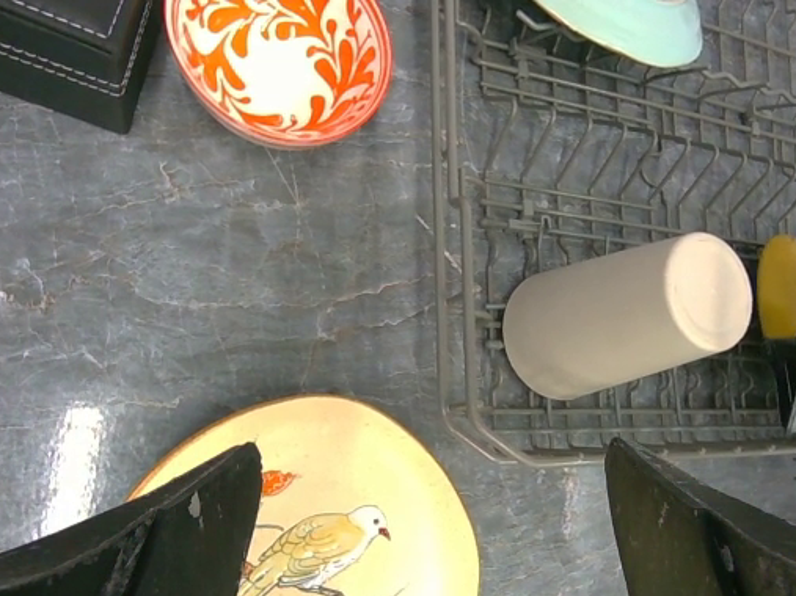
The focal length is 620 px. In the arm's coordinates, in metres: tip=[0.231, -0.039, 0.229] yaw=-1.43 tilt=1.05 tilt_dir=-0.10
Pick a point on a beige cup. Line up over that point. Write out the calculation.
Beige cup: pixel (613, 320)
Where the gripper would land: (287, 454)
Gap right in the picture ≈ 0.146 m
Gap up in the picture ≈ 0.068 m
Picture right, in the arm's axes = (cos(yaw), sin(yaw)) = (cos(-1.43), sin(-1.43)) = (0.140, -0.990)
Picture up, in the arm's axes = (-sin(yaw), cos(yaw)) = (0.990, 0.140)
Move = gap right * picture right + gap up * picture up = 0.146 * (0.140, -0.990) + 0.068 * (0.990, 0.140) = (0.088, -0.135) m
New position = tip + move = (0.231, -0.039) + (0.088, -0.135) = (0.319, -0.174) m
Length of the move = sqrt(0.088^2 + (-0.135)^2) = 0.161 m
Lined up before the move (within 0.02 m)? 0.161 >= 0.02, so no
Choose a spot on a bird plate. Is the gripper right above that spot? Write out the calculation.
Bird plate: pixel (358, 587)
Where the gripper would land: (287, 454)
Gap right in the picture ≈ 0.043 m
Gap up in the picture ≈ -0.075 m
Picture right, in the arm's axes = (cos(yaw), sin(yaw)) = (cos(-1.43), sin(-1.43)) = (0.140, -0.990)
Picture up, in the arm's axes = (-sin(yaw), cos(yaw)) = (0.990, 0.140)
Move = gap right * picture right + gap up * picture up = 0.043 * (0.140, -0.990) + (-0.075) * (0.990, 0.140) = (-0.068, -0.053) m
New position = tip + move = (0.231, -0.039) + (-0.068, -0.053) = (0.163, -0.092) m
Length of the move = sqrt((-0.068)^2 + (-0.053)^2) = 0.086 m
Lined up (within 0.02 m)? 0.086 >= 0.02, so no
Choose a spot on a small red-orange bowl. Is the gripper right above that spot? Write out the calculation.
Small red-orange bowl: pixel (292, 74)
Where the gripper would land: (287, 454)
Gap right in the picture ≈ -0.005 m
Gap up in the picture ≈ 0.221 m
Picture right, in the arm's axes = (cos(yaw), sin(yaw)) = (cos(-1.43), sin(-1.43)) = (0.140, -0.990)
Picture up, in the arm's axes = (-sin(yaw), cos(yaw)) = (0.990, 0.140)
Move = gap right * picture right + gap up * picture up = -0.005 * (0.140, -0.990) + 0.221 * (0.990, 0.140) = (0.218, 0.036) m
New position = tip + move = (0.231, -0.039) + (0.218, 0.036) = (0.449, -0.003) m
Length of the move = sqrt(0.218^2 + 0.036^2) = 0.221 m
Lined up (within 0.02 m)? 0.221 >= 0.02, so no
